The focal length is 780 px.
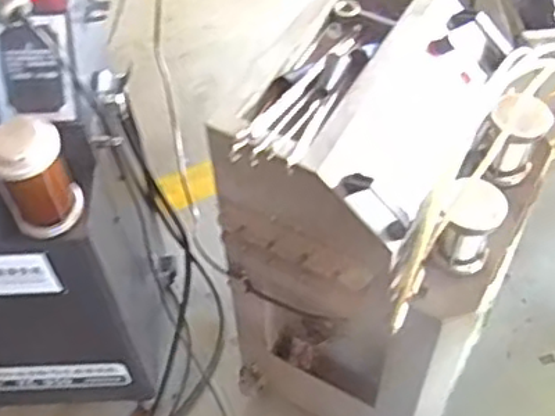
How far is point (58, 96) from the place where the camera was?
1.153 meters

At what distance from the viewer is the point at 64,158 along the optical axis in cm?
113.8

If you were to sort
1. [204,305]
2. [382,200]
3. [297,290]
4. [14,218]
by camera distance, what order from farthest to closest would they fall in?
[204,305] > [297,290] > [14,218] > [382,200]

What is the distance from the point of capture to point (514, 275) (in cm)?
187.0

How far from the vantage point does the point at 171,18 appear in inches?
102.41

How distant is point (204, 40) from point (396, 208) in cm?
157.3

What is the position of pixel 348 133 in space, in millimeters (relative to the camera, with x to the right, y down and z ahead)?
(92, -96, 1001)

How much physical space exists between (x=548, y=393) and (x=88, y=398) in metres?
1.015

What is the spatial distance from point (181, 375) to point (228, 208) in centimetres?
74.7

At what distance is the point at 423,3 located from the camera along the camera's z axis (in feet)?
3.720

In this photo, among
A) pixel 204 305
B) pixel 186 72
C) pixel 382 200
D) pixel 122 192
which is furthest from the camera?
pixel 186 72

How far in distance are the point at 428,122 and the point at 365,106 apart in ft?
0.300

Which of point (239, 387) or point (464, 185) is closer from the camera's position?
point (464, 185)

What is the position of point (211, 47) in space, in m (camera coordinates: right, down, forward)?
(-0.208, -0.506, 2.431)

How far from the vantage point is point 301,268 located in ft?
3.617

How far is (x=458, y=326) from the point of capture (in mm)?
1094

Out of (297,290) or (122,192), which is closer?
(297,290)

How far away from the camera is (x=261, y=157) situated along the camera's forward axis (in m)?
0.982

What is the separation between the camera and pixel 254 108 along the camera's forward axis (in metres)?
1.062

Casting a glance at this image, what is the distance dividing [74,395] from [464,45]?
43.01 inches

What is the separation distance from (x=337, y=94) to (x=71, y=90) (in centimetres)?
40.2

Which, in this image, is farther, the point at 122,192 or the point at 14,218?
the point at 122,192

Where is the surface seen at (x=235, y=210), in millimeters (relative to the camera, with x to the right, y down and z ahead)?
(-61, 3, 1121)
